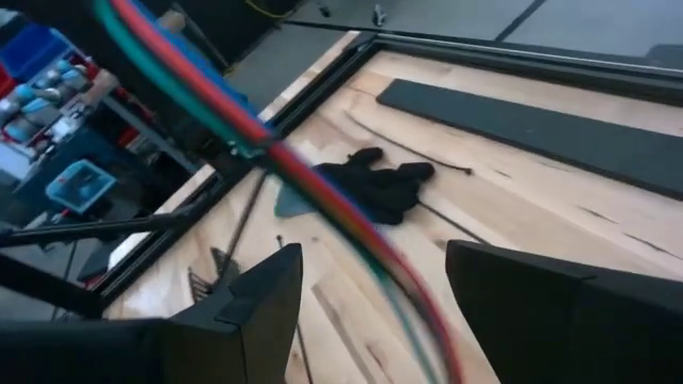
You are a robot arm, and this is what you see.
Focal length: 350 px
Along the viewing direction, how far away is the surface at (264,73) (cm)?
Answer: 353.9 cm.
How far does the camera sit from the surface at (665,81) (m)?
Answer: 0.301 m.
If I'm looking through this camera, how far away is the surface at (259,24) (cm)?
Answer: 418.3 cm.
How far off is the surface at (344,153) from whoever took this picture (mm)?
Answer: 527 mm.
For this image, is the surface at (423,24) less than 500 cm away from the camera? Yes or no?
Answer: Yes.
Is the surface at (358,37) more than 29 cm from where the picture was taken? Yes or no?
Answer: Yes.
